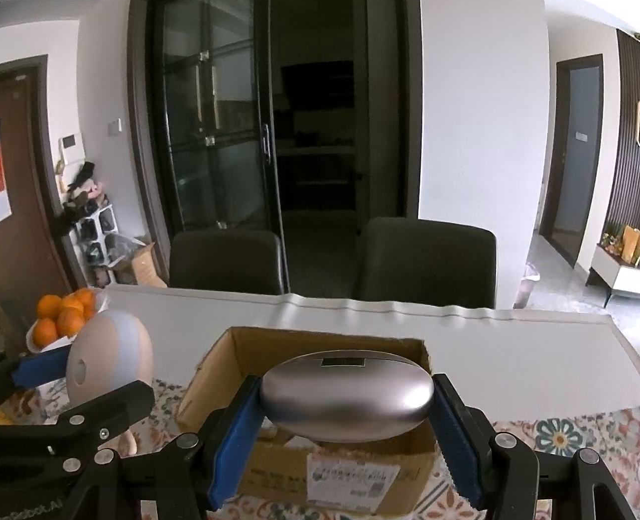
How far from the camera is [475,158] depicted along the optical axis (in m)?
1.191

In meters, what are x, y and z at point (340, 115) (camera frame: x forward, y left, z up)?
(2.869, -0.184, 1.475)

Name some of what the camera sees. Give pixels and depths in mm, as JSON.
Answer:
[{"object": "patterned cloth", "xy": [566, 436], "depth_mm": 284}, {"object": "worktop", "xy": [516, 351], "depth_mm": 464}, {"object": "silver case", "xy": [346, 404], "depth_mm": 87}, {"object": "box", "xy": [275, 470], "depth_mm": 225}]

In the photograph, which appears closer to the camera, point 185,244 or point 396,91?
point 185,244

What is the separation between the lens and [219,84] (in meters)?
1.392

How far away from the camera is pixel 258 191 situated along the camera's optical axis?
5.337 ft

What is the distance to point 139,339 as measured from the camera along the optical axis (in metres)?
0.133

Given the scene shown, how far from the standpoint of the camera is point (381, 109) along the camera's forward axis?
1.386 m

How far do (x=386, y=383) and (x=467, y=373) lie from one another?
43.5 cm

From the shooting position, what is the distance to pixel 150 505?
0.255 m

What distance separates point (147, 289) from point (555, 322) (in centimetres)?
103.8

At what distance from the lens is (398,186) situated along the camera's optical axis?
1.537 m

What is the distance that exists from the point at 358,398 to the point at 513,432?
39.9cm

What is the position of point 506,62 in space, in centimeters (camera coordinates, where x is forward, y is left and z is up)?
(95.7, -77.3, 91.0)

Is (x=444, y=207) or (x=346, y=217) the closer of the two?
(x=444, y=207)

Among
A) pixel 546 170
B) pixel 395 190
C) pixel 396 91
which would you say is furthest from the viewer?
pixel 546 170

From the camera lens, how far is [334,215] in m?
3.352

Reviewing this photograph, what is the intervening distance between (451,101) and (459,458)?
138.2 centimetres
